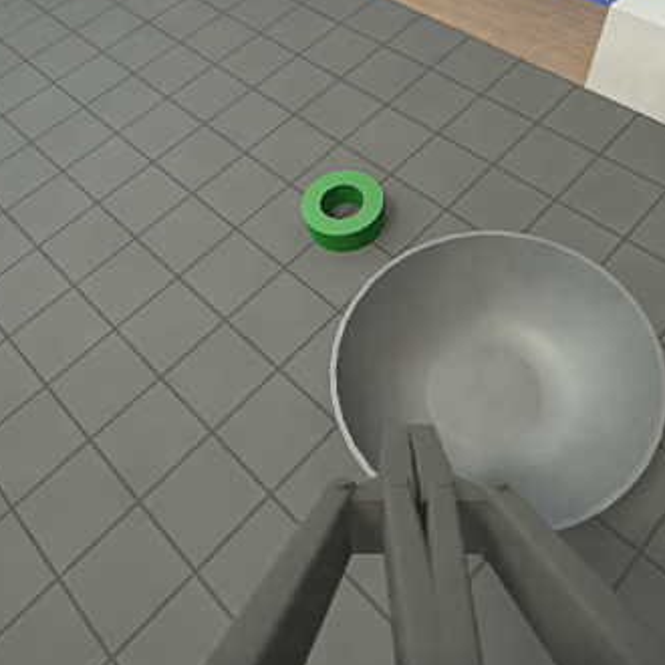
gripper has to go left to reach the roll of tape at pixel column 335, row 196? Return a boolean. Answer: true
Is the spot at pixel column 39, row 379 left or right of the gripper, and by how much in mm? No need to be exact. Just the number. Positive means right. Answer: -243
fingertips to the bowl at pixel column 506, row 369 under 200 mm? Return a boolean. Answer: true
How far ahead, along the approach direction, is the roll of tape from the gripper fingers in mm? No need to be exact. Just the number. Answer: 208
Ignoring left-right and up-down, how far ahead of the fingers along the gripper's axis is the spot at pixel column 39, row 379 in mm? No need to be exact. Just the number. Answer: 147
